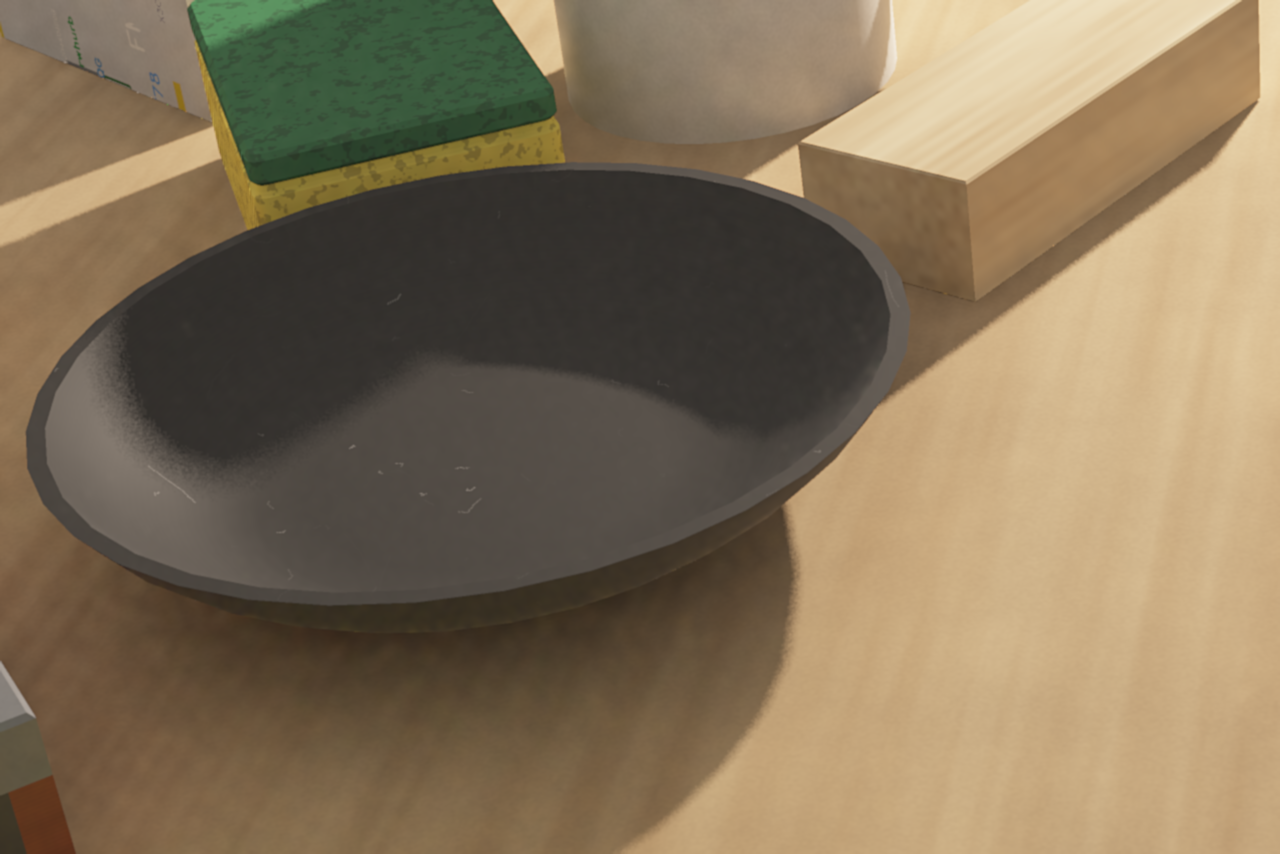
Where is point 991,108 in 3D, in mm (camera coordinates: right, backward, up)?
(61, -477, 56)

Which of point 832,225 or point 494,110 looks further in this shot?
point 494,110

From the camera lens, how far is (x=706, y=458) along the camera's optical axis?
0.42m

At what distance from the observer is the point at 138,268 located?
520 millimetres

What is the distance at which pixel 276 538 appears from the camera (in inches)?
16.52

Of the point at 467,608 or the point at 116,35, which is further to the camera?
the point at 116,35

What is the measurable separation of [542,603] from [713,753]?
0.03 meters

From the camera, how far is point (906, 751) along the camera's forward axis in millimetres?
360

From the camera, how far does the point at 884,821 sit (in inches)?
13.70

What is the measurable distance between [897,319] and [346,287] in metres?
0.11

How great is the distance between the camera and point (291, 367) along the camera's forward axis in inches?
18.04

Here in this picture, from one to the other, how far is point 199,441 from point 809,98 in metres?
0.15

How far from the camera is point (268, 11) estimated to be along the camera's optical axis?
1.749ft

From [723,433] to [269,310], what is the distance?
0.09m

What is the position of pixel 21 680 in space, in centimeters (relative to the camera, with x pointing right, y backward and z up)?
(-9.1, -40.2, -3.7)

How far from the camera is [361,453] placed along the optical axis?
1.440 ft
